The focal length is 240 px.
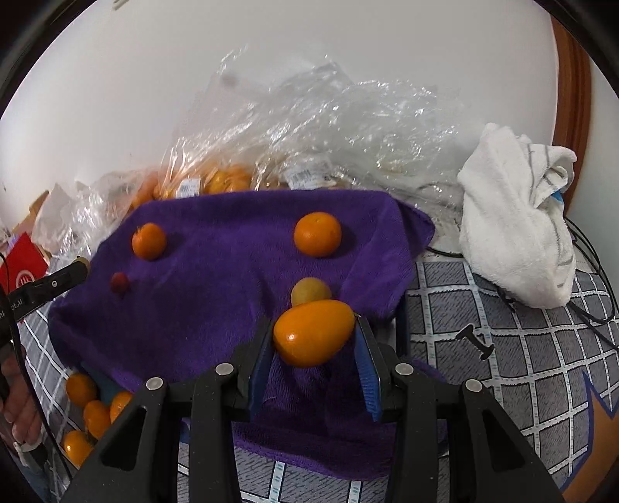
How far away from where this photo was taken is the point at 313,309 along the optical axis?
0.362 feet

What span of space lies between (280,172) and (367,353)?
0.739 ft

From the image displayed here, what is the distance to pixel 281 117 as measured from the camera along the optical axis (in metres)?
0.284

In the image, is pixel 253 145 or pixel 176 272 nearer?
pixel 176 272

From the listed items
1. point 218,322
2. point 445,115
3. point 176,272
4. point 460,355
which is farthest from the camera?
point 445,115

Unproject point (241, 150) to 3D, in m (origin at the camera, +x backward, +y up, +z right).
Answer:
(-0.307, 0.164, -0.106)

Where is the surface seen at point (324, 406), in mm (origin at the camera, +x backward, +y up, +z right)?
(-112, -77, 6)

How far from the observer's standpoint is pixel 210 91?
0.283 metres

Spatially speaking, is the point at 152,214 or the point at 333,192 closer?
the point at 333,192

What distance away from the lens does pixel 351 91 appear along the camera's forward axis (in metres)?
0.241

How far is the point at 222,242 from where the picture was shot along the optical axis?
0.232 metres

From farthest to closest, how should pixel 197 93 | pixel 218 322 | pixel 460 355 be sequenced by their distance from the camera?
pixel 197 93, pixel 218 322, pixel 460 355

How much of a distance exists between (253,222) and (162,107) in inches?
12.89

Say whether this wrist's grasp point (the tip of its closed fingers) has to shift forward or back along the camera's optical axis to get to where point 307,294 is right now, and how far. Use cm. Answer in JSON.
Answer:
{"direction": "forward", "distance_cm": 2.1}

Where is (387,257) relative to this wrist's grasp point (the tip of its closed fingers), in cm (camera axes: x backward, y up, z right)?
(-3.0, 4.0, 5.0)

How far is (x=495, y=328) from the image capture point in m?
0.132

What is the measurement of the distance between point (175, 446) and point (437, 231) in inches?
10.00

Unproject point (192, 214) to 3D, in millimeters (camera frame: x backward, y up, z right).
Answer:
(-250, 58, -142)

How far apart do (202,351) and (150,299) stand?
0.089 metres

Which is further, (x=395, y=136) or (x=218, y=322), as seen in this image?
(x=395, y=136)

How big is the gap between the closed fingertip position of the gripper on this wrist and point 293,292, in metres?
0.035

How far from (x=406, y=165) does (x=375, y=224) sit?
5.10 inches

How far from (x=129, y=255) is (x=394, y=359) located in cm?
29.8

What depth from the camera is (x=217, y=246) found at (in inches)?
8.99

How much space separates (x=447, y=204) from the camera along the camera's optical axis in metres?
0.240

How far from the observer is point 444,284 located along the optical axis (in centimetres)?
16.7

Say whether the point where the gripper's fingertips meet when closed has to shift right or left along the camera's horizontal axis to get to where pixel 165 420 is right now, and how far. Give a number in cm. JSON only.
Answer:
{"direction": "left", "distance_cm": 4.7}
